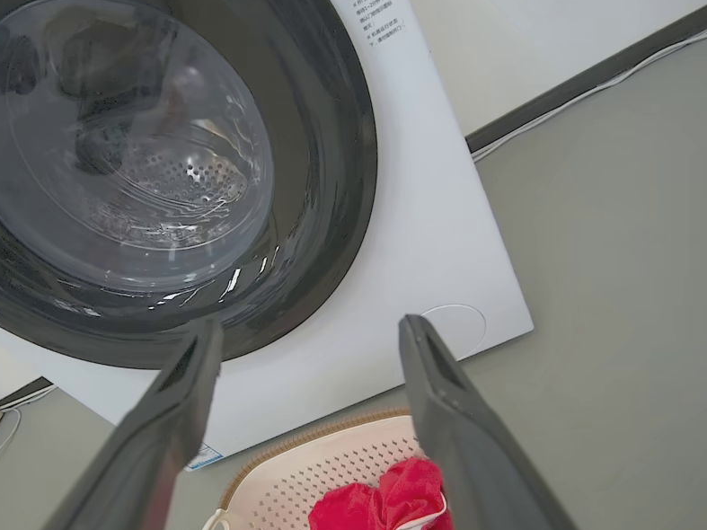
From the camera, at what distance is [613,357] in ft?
1.944

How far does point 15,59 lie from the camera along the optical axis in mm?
377

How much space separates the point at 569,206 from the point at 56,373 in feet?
2.927

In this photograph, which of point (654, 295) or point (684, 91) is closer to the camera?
point (654, 295)

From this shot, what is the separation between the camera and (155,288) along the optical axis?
0.521 m

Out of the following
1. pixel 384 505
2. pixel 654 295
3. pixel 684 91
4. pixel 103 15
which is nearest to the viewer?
pixel 103 15

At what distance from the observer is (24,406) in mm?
1436

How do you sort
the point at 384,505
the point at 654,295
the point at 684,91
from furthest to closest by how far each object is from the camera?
the point at 684,91 → the point at 654,295 → the point at 384,505

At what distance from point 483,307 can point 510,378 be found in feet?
0.368

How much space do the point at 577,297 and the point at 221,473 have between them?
2.144 feet

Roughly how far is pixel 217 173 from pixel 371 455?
1.255ft

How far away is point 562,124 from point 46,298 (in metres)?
1.077

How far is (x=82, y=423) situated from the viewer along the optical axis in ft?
3.776

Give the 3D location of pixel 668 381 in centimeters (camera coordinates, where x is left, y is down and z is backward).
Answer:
(-36.5, 13.6, -53.9)

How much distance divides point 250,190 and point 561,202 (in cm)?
62.3

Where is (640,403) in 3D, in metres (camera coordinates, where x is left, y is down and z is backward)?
(-0.331, 0.162, -0.533)

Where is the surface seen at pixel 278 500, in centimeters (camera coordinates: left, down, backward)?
(9.8, 31.0, -55.4)

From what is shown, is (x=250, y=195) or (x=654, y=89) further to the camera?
(x=654, y=89)

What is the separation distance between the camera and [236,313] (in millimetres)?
527

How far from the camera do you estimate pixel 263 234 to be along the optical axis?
19.79 inches

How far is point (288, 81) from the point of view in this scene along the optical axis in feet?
1.340

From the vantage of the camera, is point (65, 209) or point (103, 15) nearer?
point (103, 15)

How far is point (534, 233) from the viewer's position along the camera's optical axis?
2.750 ft
